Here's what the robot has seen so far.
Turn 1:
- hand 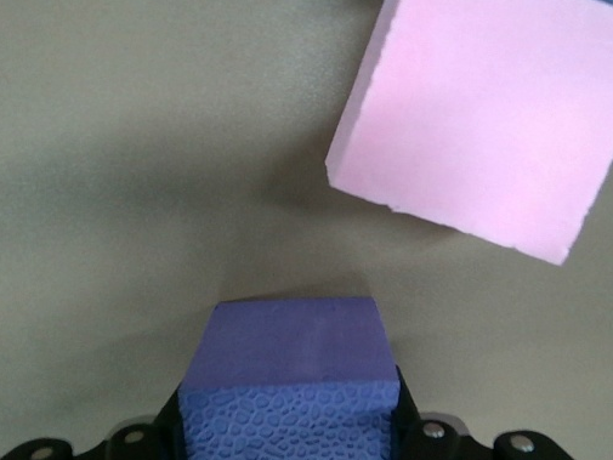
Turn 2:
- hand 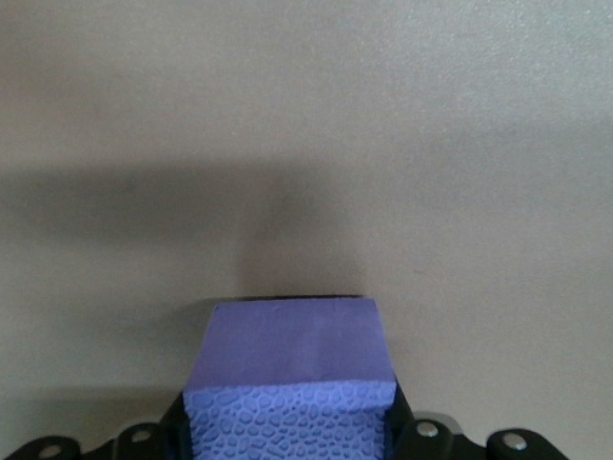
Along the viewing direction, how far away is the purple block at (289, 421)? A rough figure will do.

Somewhere near 14 centimeters.

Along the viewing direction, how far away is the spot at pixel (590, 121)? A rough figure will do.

The spot at pixel (590, 121) sits about 16 centimeters away.

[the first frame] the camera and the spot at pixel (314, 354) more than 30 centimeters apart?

no

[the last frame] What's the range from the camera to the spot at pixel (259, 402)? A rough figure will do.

The depth is 13 centimeters.

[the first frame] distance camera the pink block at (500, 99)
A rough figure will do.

The camera is 11 centimeters from the pink block at (500, 99).

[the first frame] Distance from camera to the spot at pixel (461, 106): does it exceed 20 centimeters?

no

